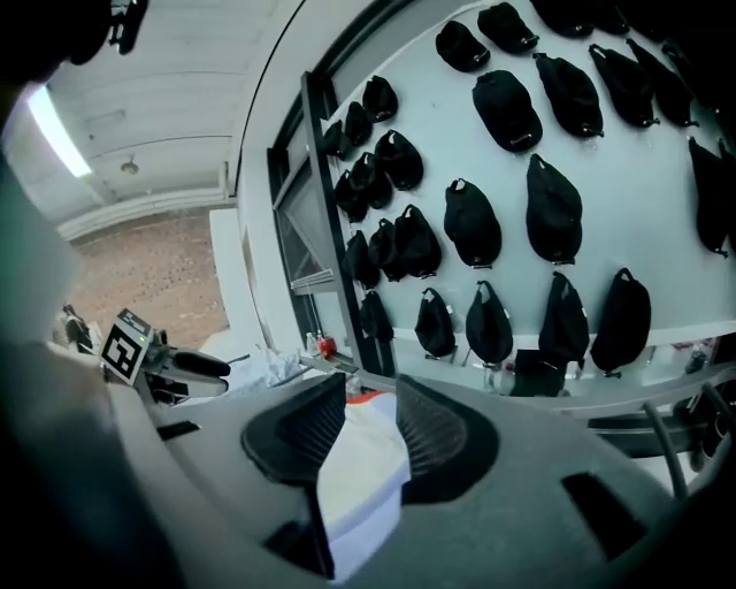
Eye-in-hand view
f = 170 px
Operator: Need depth of the spot at pixel (345,232) from the camera.
Robot: Roughly 85 cm
Operator: Depth ordering question: the spot at pixel (461,346) in front of the spot at pixel (245,250) relative to the camera?
Robot: Yep
Operator: Checking: how far is the spot at pixel (314,180) from my camera right now?
Robot: Roughly 82 cm
Operator: The spot at pixel (231,305) nearer to the lens than the spot at pixel (305,265)?
Robot: Yep
